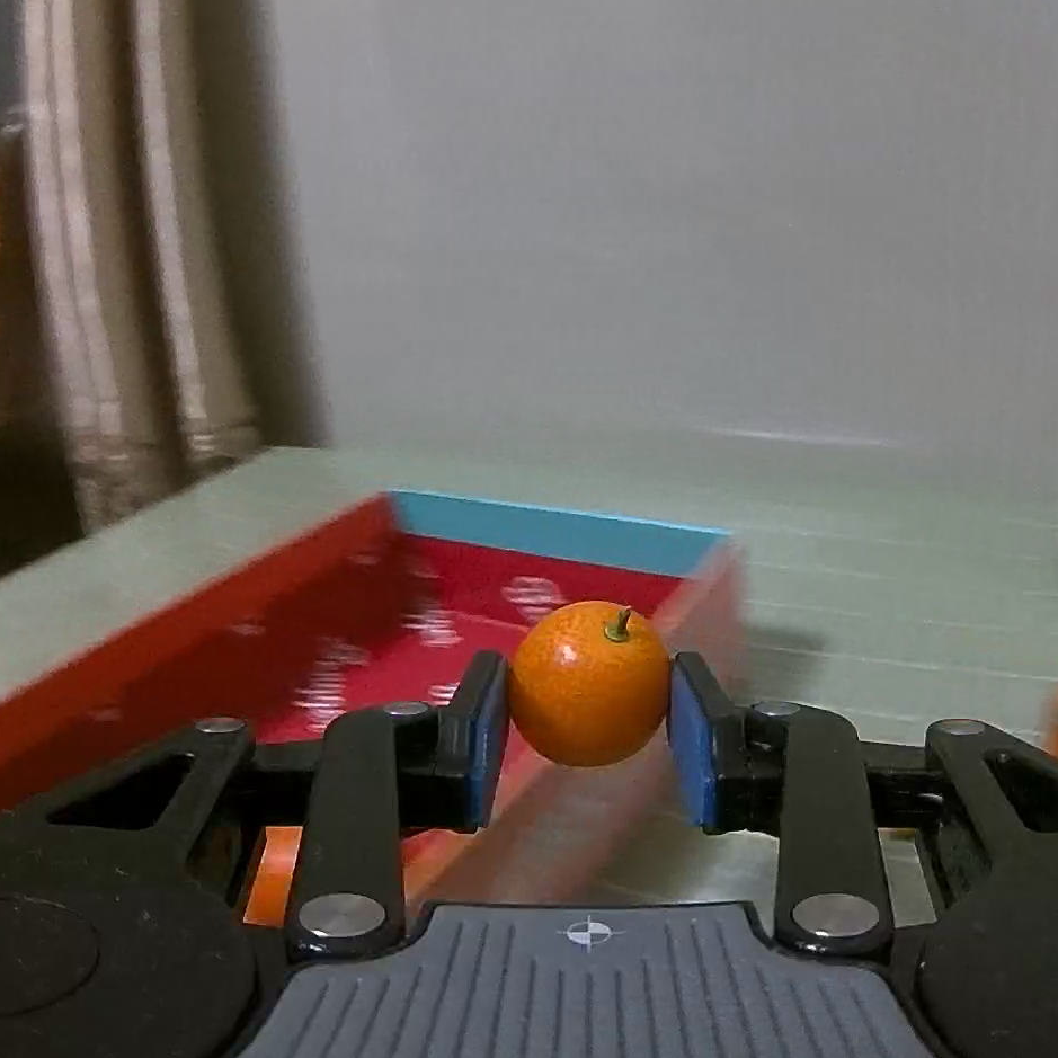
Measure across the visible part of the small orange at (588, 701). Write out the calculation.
Real size ~ 2.5 cm
Edges: (588, 599), (588, 768)
Apparent size = 768 - 599 = 169 px
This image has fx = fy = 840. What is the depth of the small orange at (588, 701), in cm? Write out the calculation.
Distance from the camera = focal length * real size / apparent size = 840 * 2.5 / 169 = 12.4 cm
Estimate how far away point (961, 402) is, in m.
0.45
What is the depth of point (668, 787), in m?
0.26
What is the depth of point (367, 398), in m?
0.69
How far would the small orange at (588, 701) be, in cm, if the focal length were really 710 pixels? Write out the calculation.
Distance from the camera = focal length * real size / apparent size = 710 * 2.5 / 169 = 10.5 cm
